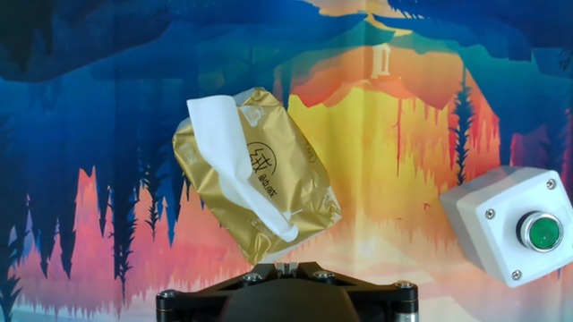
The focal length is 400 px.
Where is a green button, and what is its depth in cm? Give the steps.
Pixel: (545, 233)
Edges: (544, 218), (544, 249)
Size in pixels = 249 - 218 = 31 px
Real size ~ 2.2 cm
Depth = focal length * real size / size in pixels = 400 * 2.2 / 31 = 28.4 cm
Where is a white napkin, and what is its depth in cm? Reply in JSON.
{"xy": [224, 142], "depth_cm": 28.0}
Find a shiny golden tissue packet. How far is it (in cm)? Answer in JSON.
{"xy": [255, 170], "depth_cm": 30.9}
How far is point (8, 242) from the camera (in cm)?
36.5
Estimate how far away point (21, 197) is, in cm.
36.3
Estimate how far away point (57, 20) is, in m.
0.354
